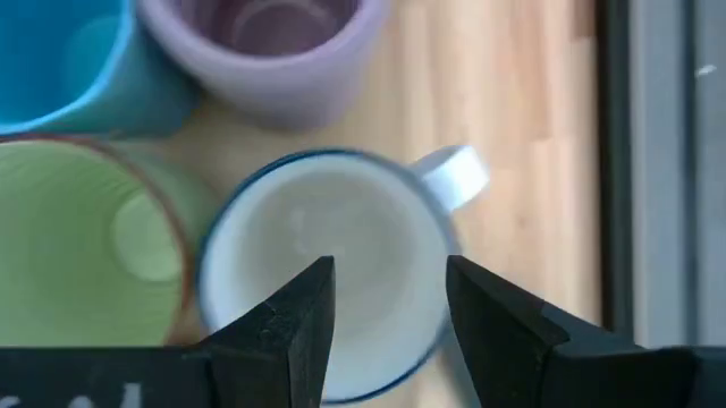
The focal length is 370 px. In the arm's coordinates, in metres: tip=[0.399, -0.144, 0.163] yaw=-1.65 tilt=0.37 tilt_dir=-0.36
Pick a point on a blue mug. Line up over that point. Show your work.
Blue mug: pixel (89, 51)
Going straight down, the gripper lands at: (350, 228)
Offset right in the image ~ -0.154 m
Offset up in the image ~ 0.104 m
Image right, in the arm's axes = (cos(yaw), sin(yaw)) = (cos(-1.65), sin(-1.65)) = (-0.079, -0.997)
Image up, in the arm's axes = (-sin(yaw), cos(yaw)) = (0.997, -0.079)
Move = offset right * image right + offset up * image up = -0.154 * (-0.079, -0.997) + 0.104 * (0.997, -0.079) = (0.116, 0.145) m
New position = tip + move = (0.399, -0.144) + (0.116, 0.145) = (0.515, 0.001) m
Length of the move = sqrt(0.116**2 + 0.145**2) = 0.186 m
Lined up to begin with (within 0.02 m)? 0.186 >= 0.02, so no
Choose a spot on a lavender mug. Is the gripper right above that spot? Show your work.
Lavender mug: pixel (284, 60)
Going straight down, the gripper lands at: (350, 228)
Offset right in the image ~ -0.036 m
Offset up in the image ~ 0.069 m
Image right, in the arm's axes = (cos(yaw), sin(yaw)) = (cos(-1.65), sin(-1.65)) = (-0.079, -0.997)
Image up, in the arm's axes = (-sin(yaw), cos(yaw)) = (0.997, -0.079)
Move = offset right * image right + offset up * image up = -0.036 * (-0.079, -0.997) + 0.069 * (0.997, -0.079) = (0.072, 0.030) m
New position = tip + move = (0.399, -0.144) + (0.072, 0.030) = (0.471, -0.114) m
Length of the move = sqrt(0.072**2 + 0.030**2) = 0.078 m
Lined up (within 0.02 m)? 0.078 >= 0.02, so no
